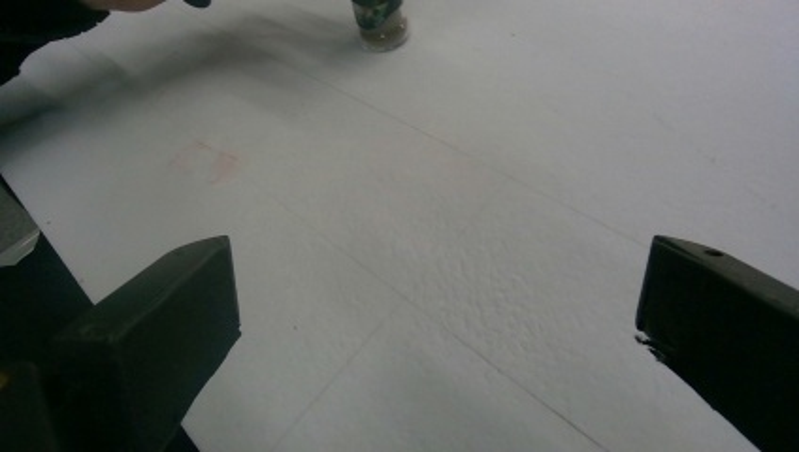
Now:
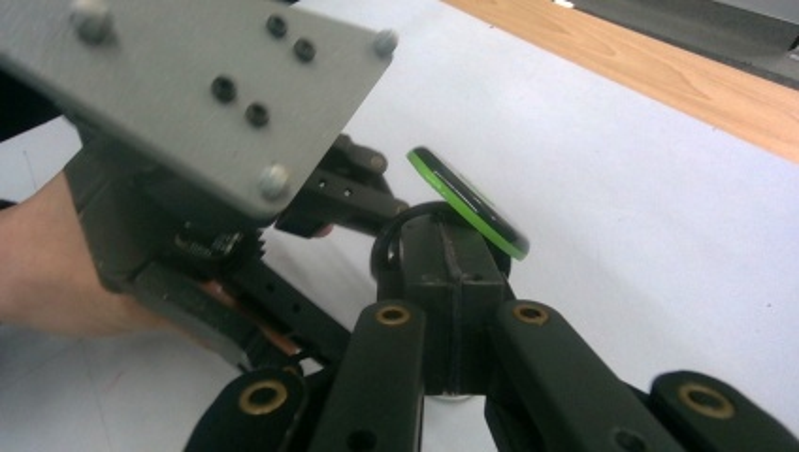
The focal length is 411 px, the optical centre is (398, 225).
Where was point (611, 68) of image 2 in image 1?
out of view
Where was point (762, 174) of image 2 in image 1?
out of view
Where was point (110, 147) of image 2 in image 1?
out of view
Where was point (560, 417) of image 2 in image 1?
on the gripper
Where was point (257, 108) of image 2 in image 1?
out of view
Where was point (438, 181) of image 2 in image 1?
out of view
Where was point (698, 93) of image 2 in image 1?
out of view
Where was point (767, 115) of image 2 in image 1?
out of view
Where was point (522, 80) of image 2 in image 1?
out of view
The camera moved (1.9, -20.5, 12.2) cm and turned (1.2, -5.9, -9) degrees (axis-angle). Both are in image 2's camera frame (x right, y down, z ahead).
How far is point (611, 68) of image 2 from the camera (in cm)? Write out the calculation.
In image 1: out of view, so can't triangulate
Estimated depth ~ 34.2 cm
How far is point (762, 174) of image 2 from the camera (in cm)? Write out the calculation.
In image 1: out of view, so can't triangulate
Estimated depth ~ 24.0 cm
